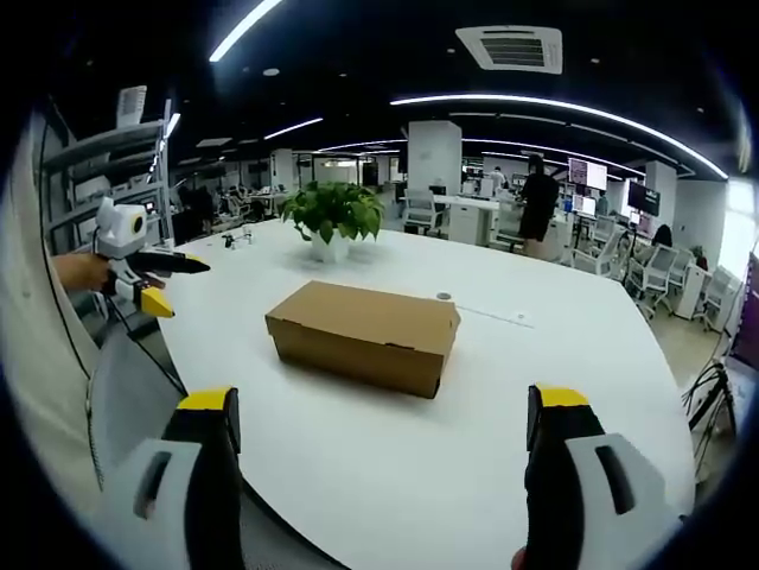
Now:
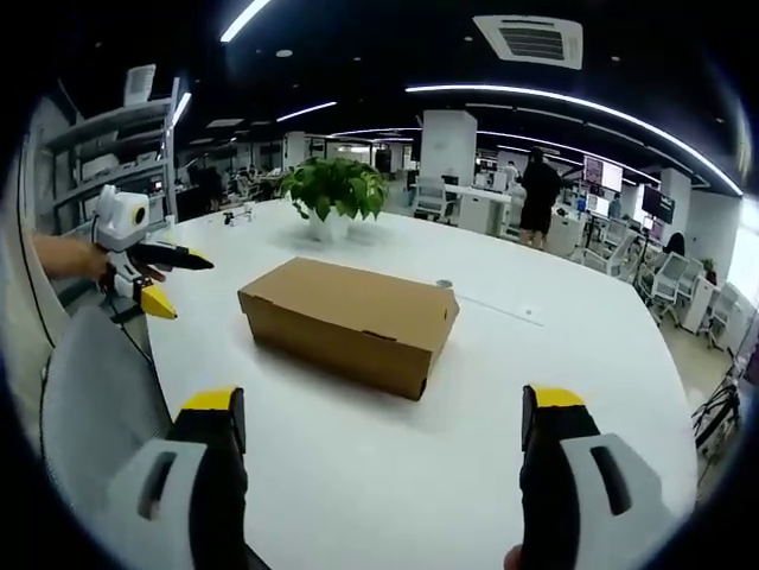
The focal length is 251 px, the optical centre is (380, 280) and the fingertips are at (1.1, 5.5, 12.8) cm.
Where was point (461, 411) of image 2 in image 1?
[470, 405]
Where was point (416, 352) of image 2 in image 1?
[431, 357]
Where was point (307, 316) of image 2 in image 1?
[335, 334]
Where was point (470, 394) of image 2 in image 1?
[475, 391]
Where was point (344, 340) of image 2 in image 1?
[364, 352]
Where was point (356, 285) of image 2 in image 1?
[371, 305]
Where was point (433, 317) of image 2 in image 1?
[440, 327]
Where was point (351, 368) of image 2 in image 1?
[372, 375]
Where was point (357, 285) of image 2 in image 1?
[372, 305]
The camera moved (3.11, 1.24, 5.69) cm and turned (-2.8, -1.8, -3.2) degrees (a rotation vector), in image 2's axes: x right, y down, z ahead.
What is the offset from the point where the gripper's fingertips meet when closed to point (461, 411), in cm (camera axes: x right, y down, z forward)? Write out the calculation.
Same point in image 1: (470, 405)
Lens distortion: too large to triangulate
Estimated depth ≈ 27.1 cm
Right of the camera ≈ 10.3 cm
Down from the camera ≈ 16.4 cm
From the fingertips = (right, down, depth) − fingertips = (10.3, 16.4, 27.1) − (1.1, 5.5, 12.8) = (9.2, 10.9, 14.3) cm
Between the fingers? no
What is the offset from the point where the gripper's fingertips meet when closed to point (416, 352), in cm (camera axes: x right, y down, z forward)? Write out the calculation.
Same point in image 1: (431, 357)
Lens distortion: too large to triangulate
Estimated depth ≈ 25.5 cm
Right of the camera ≈ 3.8 cm
Down from the camera ≈ 7.6 cm
From the fingertips = (right, down, depth) − fingertips = (3.8, 7.6, 25.5) − (1.1, 5.5, 12.8) = (2.7, 2.1, 12.7) cm
Between the fingers? no
